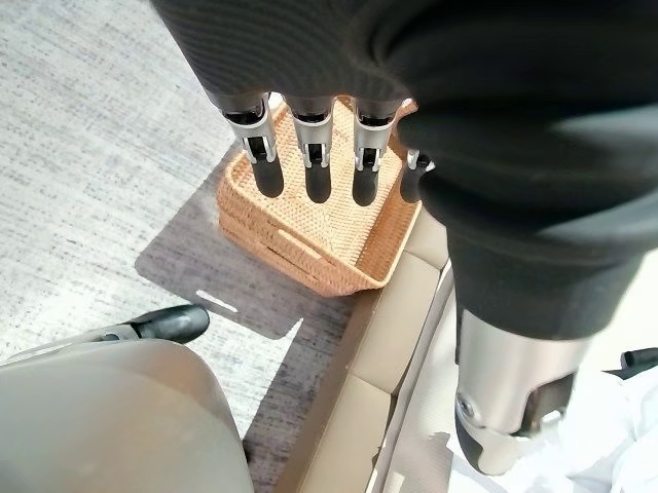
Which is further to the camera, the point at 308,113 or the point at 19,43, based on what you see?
the point at 19,43

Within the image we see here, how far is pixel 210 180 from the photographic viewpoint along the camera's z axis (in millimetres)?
610

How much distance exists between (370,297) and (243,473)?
1.235ft

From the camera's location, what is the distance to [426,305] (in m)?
0.47

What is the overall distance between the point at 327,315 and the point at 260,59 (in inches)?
24.13

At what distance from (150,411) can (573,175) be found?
15.6cm

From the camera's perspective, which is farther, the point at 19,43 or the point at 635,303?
the point at 19,43

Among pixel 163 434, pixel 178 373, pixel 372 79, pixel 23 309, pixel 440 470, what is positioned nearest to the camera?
pixel 372 79

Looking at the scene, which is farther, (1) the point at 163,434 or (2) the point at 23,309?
(2) the point at 23,309

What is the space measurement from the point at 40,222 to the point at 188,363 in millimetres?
511

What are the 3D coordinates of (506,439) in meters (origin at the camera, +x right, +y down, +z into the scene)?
(0.041, 0.042, 0.077)

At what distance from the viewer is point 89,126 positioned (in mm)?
544

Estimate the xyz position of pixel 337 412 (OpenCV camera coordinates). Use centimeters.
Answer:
(0.3, 19.8, 42.9)

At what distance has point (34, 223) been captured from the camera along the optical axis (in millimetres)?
498

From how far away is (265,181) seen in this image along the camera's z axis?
6.54 inches

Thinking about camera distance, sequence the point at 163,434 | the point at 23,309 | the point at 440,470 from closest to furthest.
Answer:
1. the point at 163,434
2. the point at 440,470
3. the point at 23,309

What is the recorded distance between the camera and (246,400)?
583 millimetres

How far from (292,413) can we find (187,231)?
0.39 meters

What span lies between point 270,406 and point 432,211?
61.6cm

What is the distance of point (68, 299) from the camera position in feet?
1.65

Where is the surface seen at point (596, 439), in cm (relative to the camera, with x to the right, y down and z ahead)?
(26.8, 17.9, 32.6)

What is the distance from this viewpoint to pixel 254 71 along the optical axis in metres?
0.08

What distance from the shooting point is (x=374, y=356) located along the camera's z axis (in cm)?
45.0
